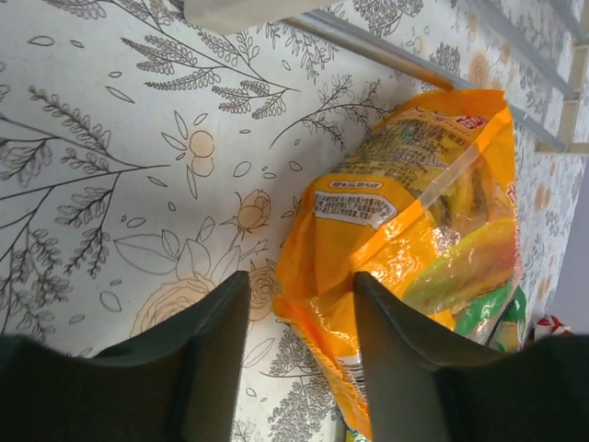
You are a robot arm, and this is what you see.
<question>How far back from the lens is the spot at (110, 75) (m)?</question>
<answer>Looks like 0.125 meters.</answer>
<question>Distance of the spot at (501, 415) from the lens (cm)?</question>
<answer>Its depth is about 4.4 centimeters.</answer>
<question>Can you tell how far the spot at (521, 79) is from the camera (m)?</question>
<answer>0.376 meters.</answer>
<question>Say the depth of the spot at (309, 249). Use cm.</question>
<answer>It's roughly 15.7 centimeters from the lens.</answer>
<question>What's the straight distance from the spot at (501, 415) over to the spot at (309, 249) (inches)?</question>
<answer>Straight line: 4.5 inches.</answer>
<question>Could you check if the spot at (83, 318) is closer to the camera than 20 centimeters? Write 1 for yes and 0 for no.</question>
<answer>1</answer>
